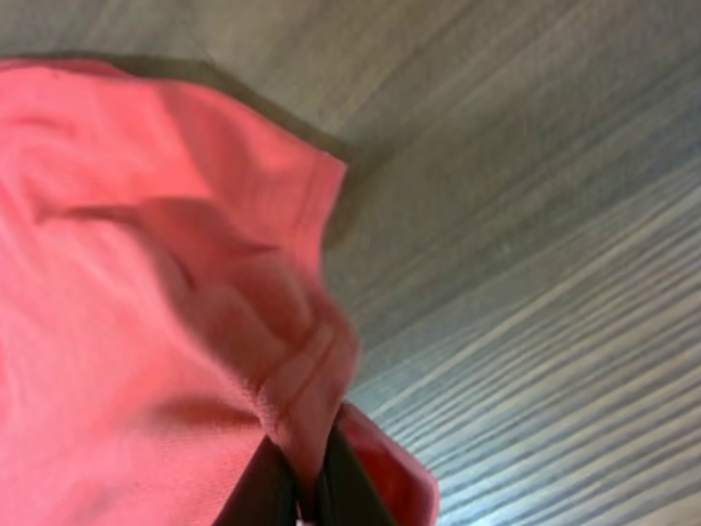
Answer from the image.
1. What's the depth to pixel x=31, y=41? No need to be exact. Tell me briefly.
About 300 mm.
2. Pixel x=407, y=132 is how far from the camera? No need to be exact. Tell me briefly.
That's 242 mm.
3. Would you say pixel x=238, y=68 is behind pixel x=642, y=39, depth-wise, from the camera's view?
yep
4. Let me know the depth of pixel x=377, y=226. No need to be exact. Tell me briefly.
Close to 256 mm.
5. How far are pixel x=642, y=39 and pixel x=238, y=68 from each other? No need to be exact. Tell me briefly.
Roughly 179 mm in a straight line.
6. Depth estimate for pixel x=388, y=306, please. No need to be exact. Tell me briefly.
It's 263 mm away.
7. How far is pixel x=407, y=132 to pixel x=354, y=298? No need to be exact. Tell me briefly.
Roughly 85 mm.
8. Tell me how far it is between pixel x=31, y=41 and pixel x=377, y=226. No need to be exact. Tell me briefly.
Approximately 242 mm.
